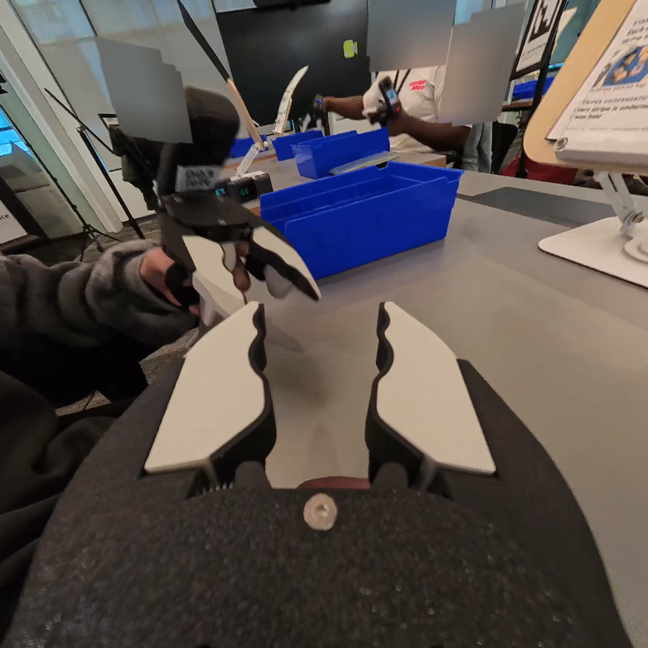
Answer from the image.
**Does point (x=606, y=378) sit beyond the 5 in mark from the camera? Yes or no?**
Yes

**What's the straight distance from point (x=505, y=231) over to point (x=61, y=42)? [inches] Tell me briefly.**
About 217.5 in, straight-line.

**Which one is farther, camera-wise: point (x=61, y=42) or point (x=575, y=86)? Tell me briefly.**
Point (x=61, y=42).

**Find the depth of point (x=505, y=231). [inches] Tell me briefly.**
Approximately 17.9 in.

**Quick one: depth of point (x=305, y=190)? [inches] Tell me briefly.**
Somewhere near 21.0 in.

**Report the point-to-point distance between point (x=233, y=65) and point (x=606, y=378). [inches] Tell me briefly.**
They're about 162.7 in apart.

**What's the distance between point (x=311, y=102) and point (x=575, y=86)? [inches] Tell me briefly.**
Looks like 155.3 in.

